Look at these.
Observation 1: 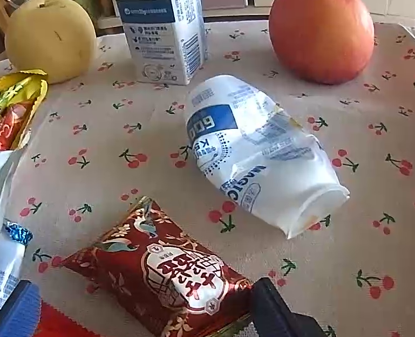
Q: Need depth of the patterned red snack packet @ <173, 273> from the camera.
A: I'd say 4.4 inches.
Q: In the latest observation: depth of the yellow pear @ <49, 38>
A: Somewhere near 8.9 inches.
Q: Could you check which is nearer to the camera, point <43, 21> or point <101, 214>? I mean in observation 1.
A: point <101, 214>
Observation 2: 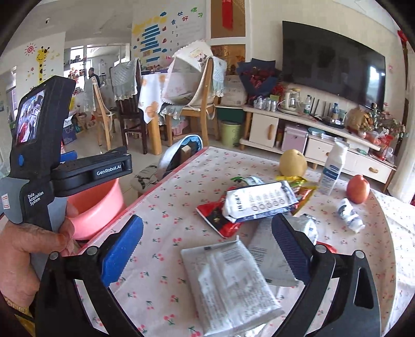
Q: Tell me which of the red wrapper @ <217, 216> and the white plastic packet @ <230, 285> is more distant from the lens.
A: That would be the red wrapper.
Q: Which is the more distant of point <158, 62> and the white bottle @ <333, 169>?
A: That would be point <158, 62>.
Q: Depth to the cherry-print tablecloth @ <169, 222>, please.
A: Somewhere near 10.8 inches.
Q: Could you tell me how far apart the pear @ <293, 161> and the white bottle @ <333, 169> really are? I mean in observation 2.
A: roughly 4.3 inches
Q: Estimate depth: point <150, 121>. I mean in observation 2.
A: Roughly 51.5 inches from the viewpoint.
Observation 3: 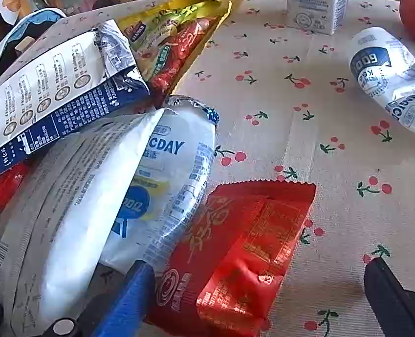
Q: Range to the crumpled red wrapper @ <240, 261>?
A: It's about 3.9 inches away.
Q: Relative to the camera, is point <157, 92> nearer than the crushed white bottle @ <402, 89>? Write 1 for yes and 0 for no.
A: 0
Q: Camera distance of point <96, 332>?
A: About 2.8 inches.
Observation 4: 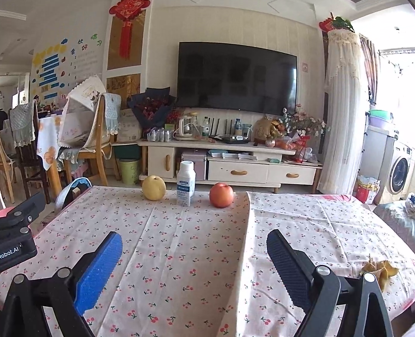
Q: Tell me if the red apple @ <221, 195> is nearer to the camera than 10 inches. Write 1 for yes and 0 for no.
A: 0
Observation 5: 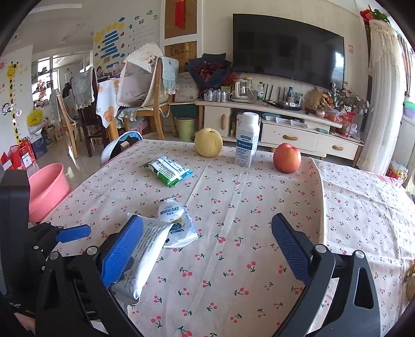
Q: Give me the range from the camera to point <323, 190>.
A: 10.5 inches, roughly.
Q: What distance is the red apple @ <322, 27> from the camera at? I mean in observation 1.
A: Looks like 7.5 inches.
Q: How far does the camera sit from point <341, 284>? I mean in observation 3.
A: About 4.3 inches from the camera.
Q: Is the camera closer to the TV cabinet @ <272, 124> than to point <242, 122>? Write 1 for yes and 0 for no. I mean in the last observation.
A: 0
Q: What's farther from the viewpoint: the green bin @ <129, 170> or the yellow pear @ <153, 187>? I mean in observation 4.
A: The green bin is the more distant one.
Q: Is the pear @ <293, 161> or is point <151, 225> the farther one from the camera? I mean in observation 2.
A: The pear @ <293, 161>, by depth.
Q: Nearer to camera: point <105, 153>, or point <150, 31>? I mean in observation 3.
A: Point <105, 153>, it seems.
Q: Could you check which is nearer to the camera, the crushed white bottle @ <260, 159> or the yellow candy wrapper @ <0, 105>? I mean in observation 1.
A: I'd say the crushed white bottle.
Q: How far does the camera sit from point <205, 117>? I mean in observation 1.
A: Approximately 6.4 inches.
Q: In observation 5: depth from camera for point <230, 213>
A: It's about 10.7 inches away.
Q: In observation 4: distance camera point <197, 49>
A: 61.2 inches from the camera.
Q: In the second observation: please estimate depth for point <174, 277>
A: Looks like 7.3 inches.
